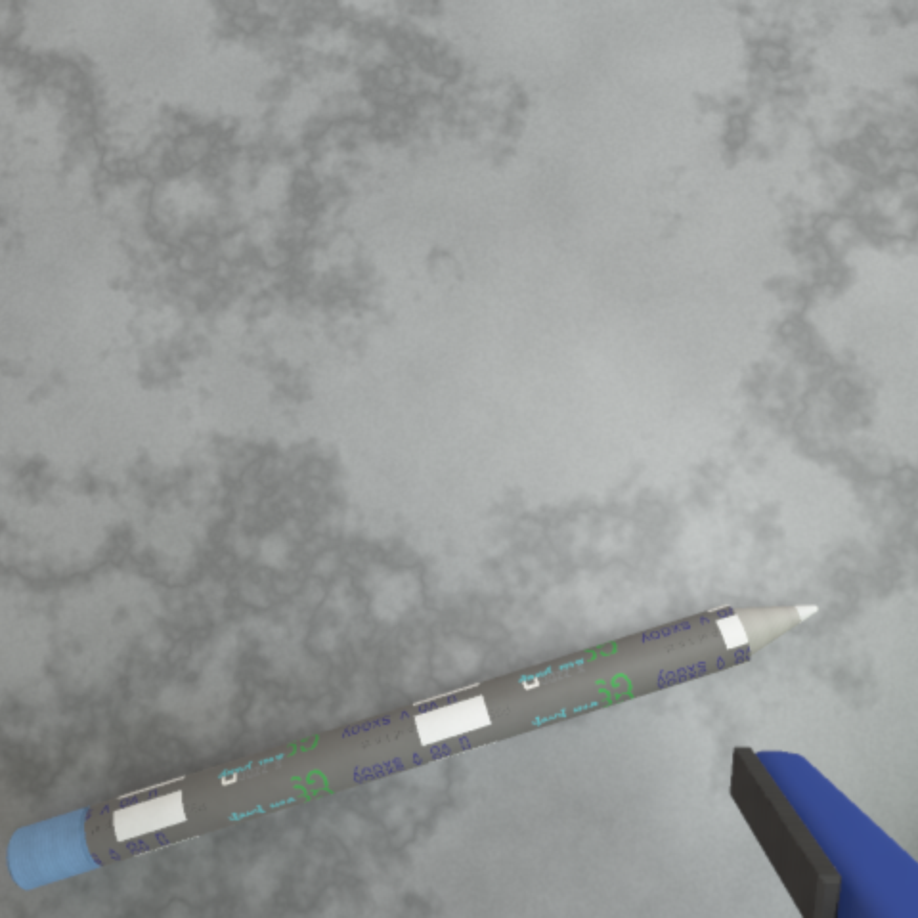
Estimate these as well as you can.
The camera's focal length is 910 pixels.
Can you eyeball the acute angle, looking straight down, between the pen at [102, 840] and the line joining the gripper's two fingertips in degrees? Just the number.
18
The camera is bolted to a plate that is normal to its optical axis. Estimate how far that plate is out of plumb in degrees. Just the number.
80
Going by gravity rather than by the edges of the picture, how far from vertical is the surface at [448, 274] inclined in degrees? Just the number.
90
